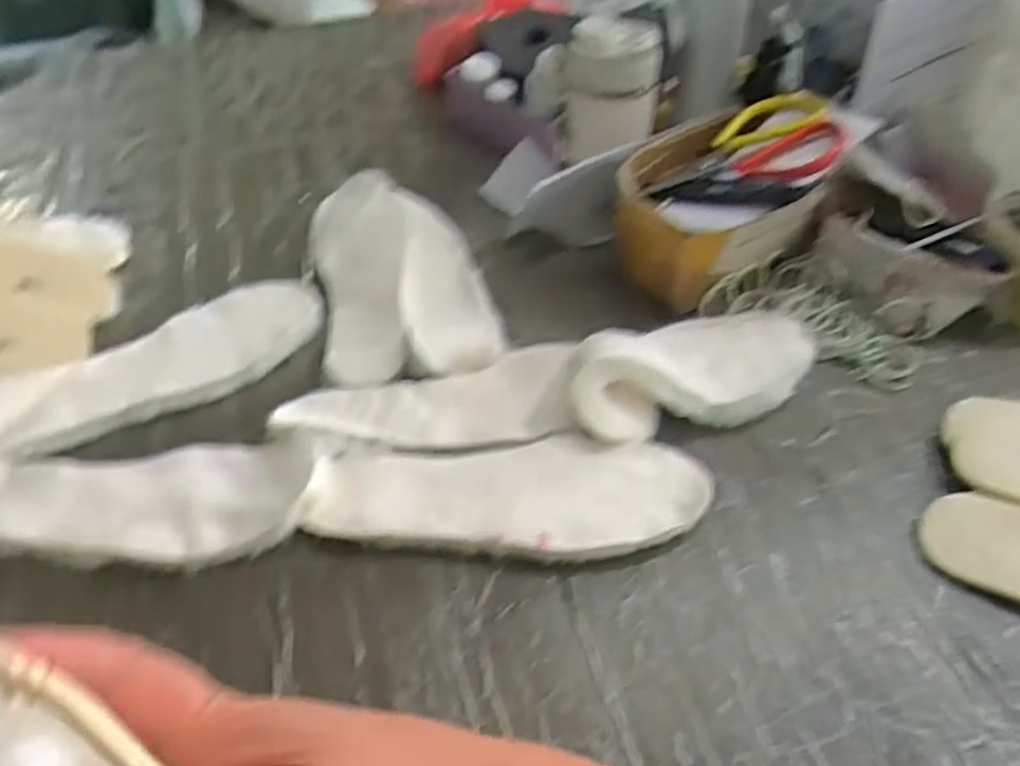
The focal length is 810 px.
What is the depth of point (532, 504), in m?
0.544
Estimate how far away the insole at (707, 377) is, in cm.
61.3
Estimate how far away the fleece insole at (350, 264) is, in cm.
71.6
